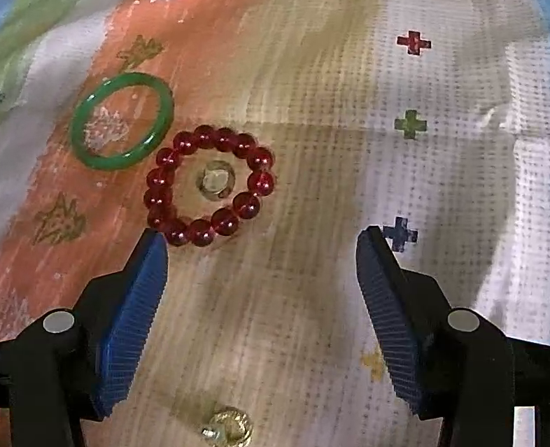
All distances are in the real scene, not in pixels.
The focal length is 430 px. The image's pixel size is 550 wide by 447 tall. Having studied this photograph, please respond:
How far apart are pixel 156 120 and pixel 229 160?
6.1 centimetres

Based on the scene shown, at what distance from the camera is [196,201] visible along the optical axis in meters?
0.22

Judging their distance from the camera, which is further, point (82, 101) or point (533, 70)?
point (82, 101)

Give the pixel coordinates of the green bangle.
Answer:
(122,132)

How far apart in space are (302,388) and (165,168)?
0.447 ft

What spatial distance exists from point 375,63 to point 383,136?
0.05m

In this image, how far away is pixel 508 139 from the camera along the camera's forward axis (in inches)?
7.37

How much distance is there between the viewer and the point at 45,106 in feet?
0.92

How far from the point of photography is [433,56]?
0.710 ft

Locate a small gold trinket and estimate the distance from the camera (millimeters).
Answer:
(227, 430), 173 millimeters

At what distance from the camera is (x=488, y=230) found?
0.578ft

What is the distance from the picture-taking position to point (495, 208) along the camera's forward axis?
0.585 feet

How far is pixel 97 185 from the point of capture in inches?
9.52

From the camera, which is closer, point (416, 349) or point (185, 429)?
point (416, 349)

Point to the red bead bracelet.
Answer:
(210, 186)

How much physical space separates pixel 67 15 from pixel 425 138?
0.33 metres

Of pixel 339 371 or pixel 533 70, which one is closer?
pixel 339 371

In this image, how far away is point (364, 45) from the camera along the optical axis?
231mm

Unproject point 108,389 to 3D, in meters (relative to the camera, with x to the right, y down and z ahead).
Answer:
(-0.031, 0.033, 0.074)

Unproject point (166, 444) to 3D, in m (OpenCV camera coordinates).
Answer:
(-0.048, 0.103, 0.174)
